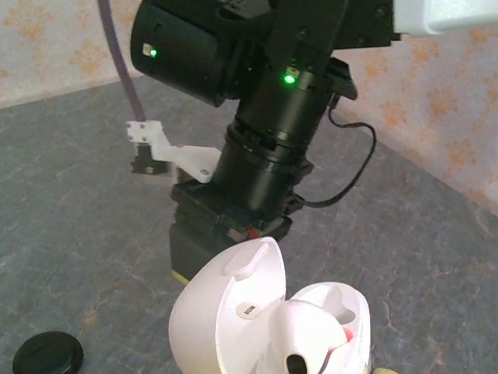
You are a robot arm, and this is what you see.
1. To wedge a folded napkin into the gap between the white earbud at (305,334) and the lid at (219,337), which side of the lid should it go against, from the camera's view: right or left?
Right
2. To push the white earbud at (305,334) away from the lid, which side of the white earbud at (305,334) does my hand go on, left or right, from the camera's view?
Left
